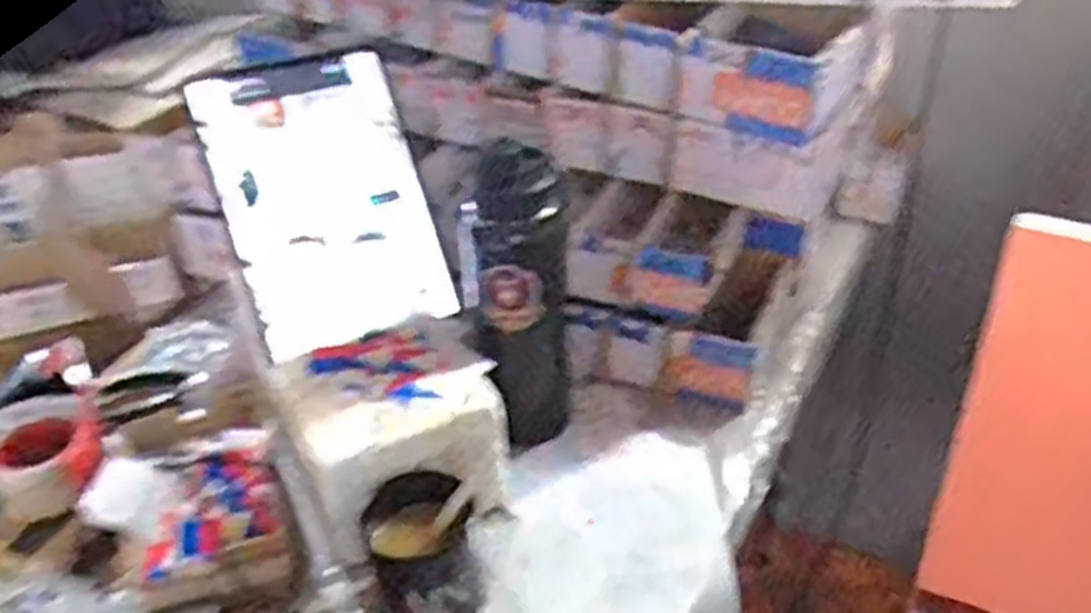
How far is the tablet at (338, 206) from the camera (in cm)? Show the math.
Endpoints: (276, 67), (360, 337)
True span ≈ 23.7 cm
Span in pixels = √((360 - 276)² + (337 - 67)²) = 283 px
Focal length ≈ 1000 px
Depth = focal length × true span / span in pixels = 1000 × 23.7 / 283 = 83.7 cm
